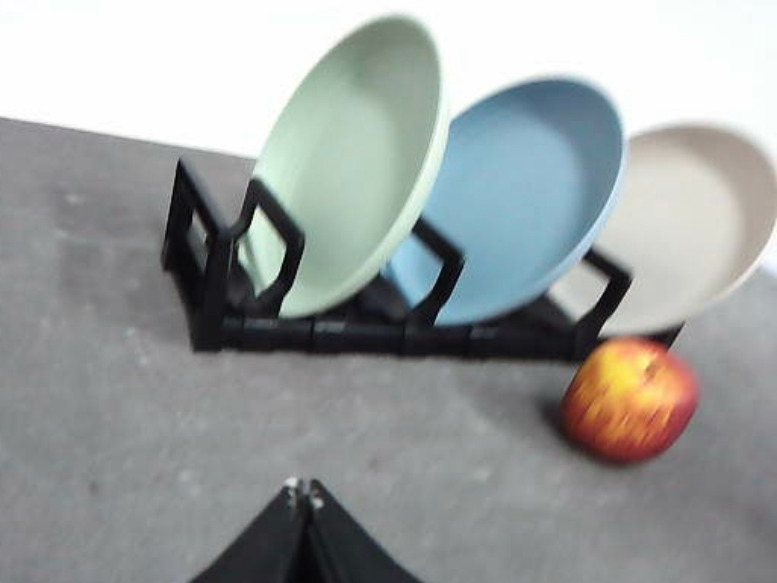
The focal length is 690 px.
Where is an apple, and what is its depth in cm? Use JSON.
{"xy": [630, 400], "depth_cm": 39.6}
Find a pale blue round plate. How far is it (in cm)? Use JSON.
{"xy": [523, 196], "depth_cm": 49.7}
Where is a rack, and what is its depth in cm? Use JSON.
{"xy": [229, 317], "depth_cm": 42.3}
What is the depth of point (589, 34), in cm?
85.5
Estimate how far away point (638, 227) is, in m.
0.582
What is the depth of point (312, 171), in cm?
49.7
